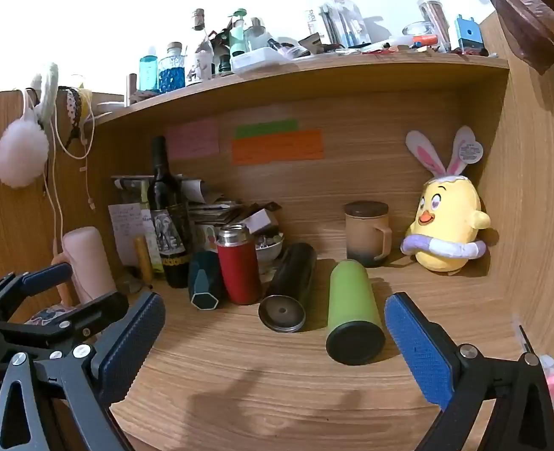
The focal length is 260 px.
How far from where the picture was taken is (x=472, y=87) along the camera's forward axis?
0.34 metres

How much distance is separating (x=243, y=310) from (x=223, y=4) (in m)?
0.71

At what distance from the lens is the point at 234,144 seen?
580mm

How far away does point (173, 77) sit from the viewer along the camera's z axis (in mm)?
378

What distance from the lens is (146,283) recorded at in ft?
1.69

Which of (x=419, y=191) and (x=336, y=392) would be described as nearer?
(x=336, y=392)

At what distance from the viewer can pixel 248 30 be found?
1.275 ft

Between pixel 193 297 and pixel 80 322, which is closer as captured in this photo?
pixel 80 322

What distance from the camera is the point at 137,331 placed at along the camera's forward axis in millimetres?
79

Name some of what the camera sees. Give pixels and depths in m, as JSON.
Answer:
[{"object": "green cup", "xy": [352, 310], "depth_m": 0.272}, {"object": "dark teal cup", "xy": [204, 282], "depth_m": 0.404}, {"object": "wooden desk", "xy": [279, 399], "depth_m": 0.230}, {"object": "black cup", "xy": [291, 284], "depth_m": 0.361}, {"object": "red flask", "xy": [238, 265], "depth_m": 0.399}]

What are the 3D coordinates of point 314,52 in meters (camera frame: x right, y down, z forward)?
(0.051, -0.229, 0.292)

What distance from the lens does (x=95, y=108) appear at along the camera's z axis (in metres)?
0.41

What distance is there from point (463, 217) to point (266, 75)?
378 mm

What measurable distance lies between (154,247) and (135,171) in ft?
0.76

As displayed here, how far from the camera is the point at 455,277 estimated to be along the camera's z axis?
1.298 ft

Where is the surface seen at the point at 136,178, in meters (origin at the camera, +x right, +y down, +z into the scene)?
(-0.303, -0.101, 0.501)

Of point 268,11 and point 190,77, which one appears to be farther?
point 268,11

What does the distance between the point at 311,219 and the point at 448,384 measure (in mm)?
538
